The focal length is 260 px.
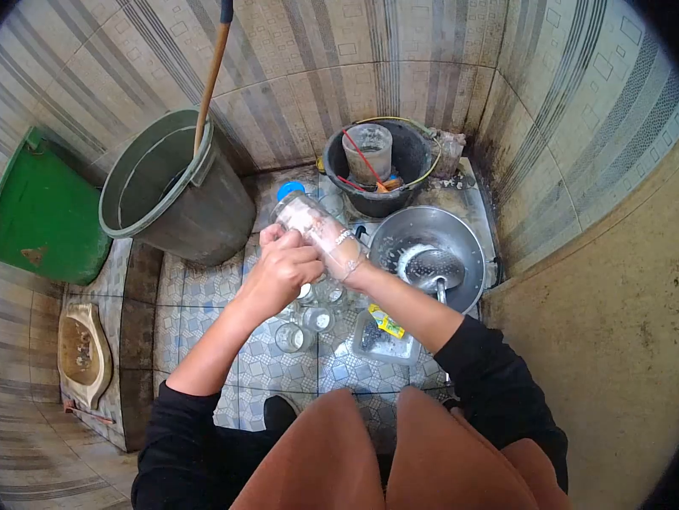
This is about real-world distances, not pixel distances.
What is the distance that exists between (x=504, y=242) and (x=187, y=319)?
41.29 inches

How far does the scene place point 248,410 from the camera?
0.652 m

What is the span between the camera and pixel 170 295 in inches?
31.80

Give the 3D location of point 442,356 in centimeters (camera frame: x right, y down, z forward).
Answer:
(14.0, 13.4, 31.5)

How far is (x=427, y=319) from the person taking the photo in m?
0.304

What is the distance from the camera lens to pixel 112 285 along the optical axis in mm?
671

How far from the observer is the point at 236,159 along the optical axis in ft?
2.617

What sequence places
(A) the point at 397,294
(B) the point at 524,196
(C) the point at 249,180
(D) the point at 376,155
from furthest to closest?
(C) the point at 249,180, (D) the point at 376,155, (B) the point at 524,196, (A) the point at 397,294

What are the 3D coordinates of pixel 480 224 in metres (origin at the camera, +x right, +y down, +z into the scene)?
(0.460, -0.099, 0.755)

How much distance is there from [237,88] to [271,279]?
0.582 meters

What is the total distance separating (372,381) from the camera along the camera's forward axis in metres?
0.644

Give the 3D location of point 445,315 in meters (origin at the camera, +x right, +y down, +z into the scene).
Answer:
(0.133, 0.074, 0.300)

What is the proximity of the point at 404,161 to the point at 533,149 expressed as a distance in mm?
405

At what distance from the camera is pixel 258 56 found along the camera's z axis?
18.42 inches

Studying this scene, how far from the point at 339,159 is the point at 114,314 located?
36.15 inches

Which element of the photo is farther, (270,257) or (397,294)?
(397,294)

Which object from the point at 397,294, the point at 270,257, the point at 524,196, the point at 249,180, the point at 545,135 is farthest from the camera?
the point at 249,180

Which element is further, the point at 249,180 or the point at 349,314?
the point at 249,180

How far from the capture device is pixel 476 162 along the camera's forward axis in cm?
79.6

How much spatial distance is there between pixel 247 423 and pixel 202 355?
543mm

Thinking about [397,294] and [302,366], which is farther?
[302,366]

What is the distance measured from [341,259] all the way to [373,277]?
45mm

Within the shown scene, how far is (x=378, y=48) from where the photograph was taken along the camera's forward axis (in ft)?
1.549
